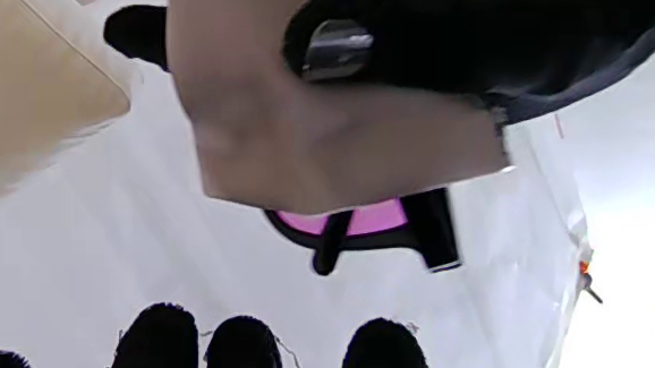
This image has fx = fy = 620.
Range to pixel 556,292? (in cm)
The camera is 120.7 cm from pixel 556,292.
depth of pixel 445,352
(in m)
Pixel 445,352 sits about 0.823 m away.
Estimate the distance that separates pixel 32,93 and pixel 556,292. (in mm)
approx 1021 mm
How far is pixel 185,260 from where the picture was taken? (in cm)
It's about 52.5 cm away.
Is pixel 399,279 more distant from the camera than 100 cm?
no
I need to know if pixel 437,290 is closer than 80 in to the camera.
yes
